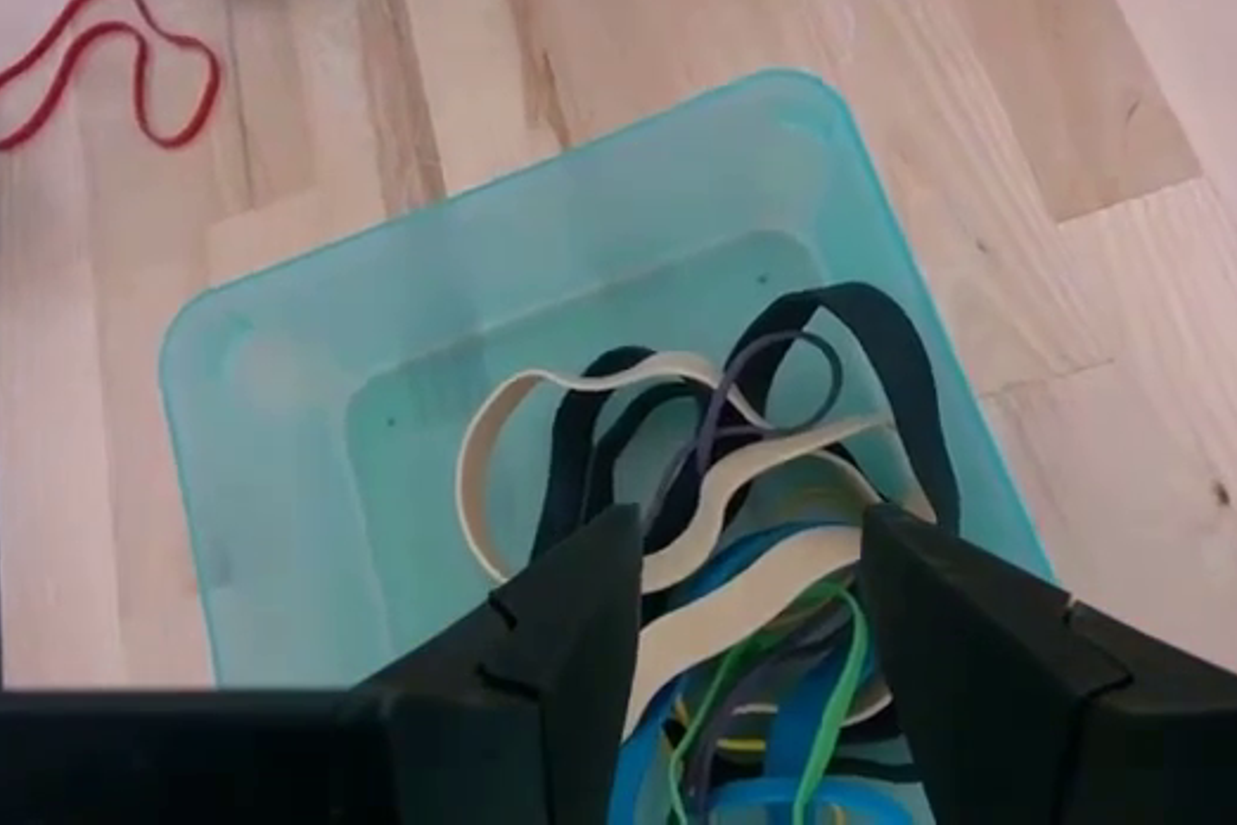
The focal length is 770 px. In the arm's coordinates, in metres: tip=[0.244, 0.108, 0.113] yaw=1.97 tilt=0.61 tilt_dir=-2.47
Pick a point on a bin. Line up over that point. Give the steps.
Bin: at (268, 423)
Where the gripper would land: (778, 551)
Gap right in the image ≈ -0.172 m
Gap up in the image ≈ 0.044 m
Image right, in the arm's axes = (cos(yaw), sin(yaw)) = (cos(1.97), sin(1.97)) = (-0.389, 0.921)
Image up, in the arm's axes = (-sin(yaw), cos(yaw)) = (-0.921, -0.389)
Move = gap right × image right + gap up × image up = -0.172 × (-0.389, 0.921) + 0.044 × (-0.921, -0.389) = (0.026, -0.176) m
Goal = tip + move = (0.244, 0.108) + (0.026, -0.176) = (0.270, -0.068) m
Distance to move = √(0.026² + (-0.176)²) = 0.178 m
Already lined up (within 0.02 m)? 0.178 ≥ 0.02, so no
